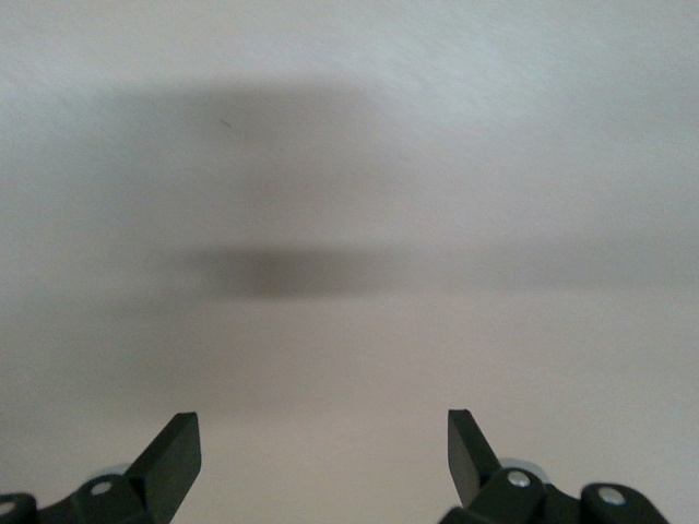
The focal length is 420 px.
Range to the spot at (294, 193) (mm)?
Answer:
278
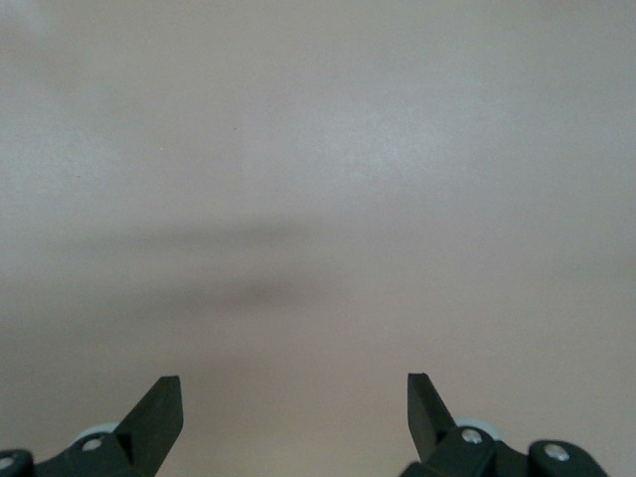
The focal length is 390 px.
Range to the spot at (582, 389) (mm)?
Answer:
635
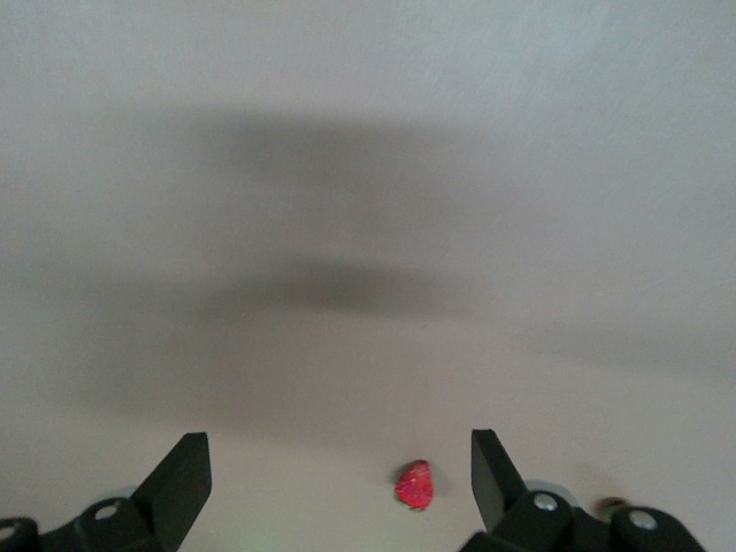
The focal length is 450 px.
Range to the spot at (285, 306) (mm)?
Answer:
324
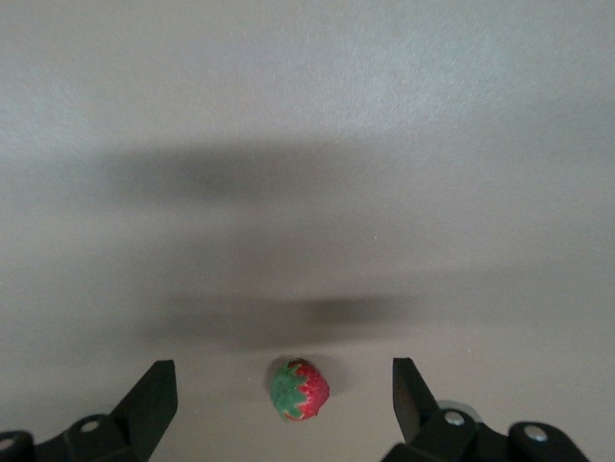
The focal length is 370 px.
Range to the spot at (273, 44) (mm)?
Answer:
177
